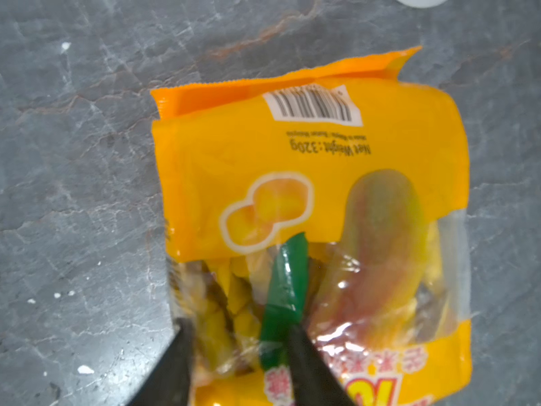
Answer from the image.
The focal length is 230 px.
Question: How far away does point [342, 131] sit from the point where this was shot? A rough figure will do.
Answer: 89 millimeters

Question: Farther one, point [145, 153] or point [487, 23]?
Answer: point [487, 23]

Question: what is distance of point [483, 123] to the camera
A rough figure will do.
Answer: 207 millimeters

